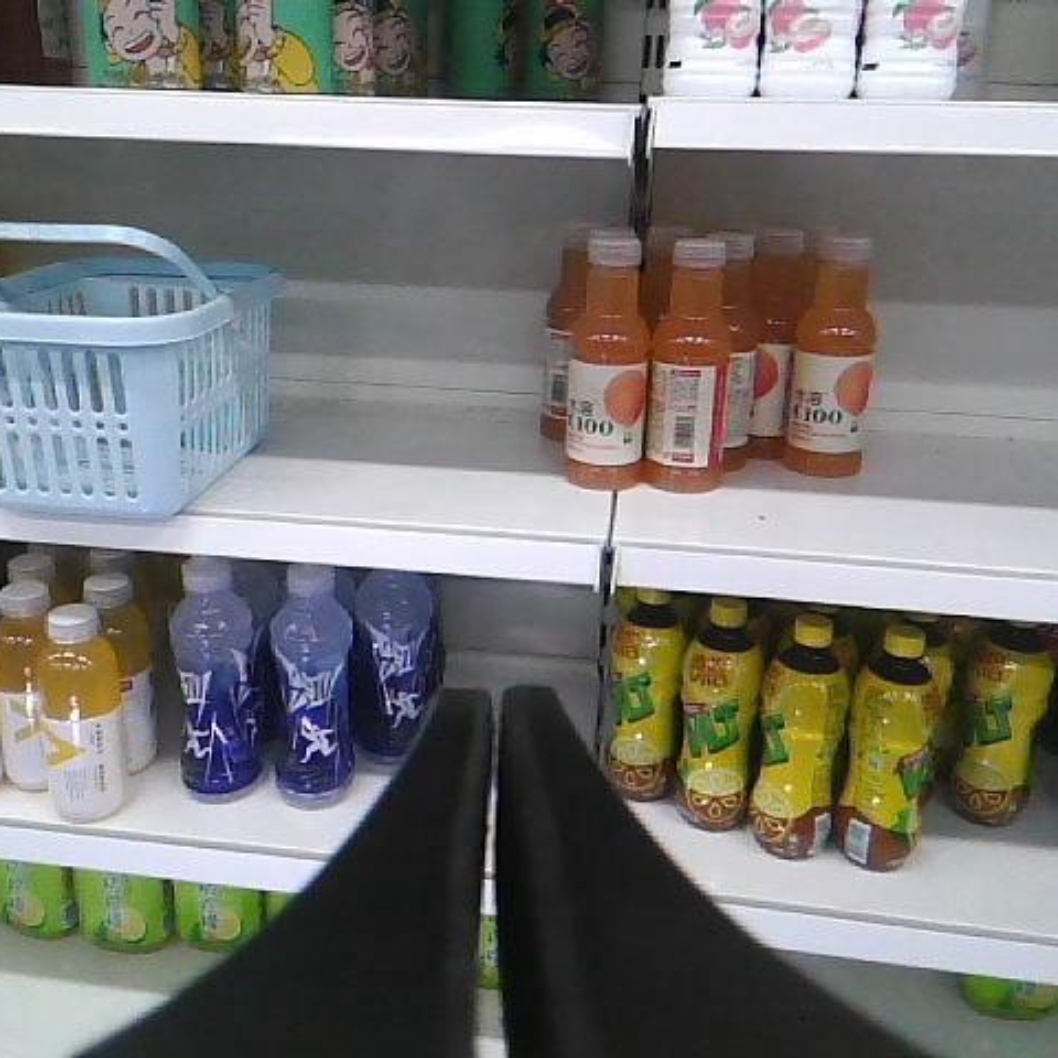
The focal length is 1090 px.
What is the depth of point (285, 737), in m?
0.95
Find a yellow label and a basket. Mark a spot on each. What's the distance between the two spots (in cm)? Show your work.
Yellow label: pixel (803, 704), depth ~ 85.9 cm
Basket: pixel (109, 373), depth ~ 74.2 cm
Offset in the image plane ~ 56.1 cm
Depth offset = 85.9 - 74.2 = 11.7 cm
Total distance = sqrt(offset in the image plane**2 + depth offset**2) = sqrt(56.1**2 + 11.7**2) = 57.3 cm
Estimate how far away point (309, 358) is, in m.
1.13
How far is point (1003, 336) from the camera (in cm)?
101.6
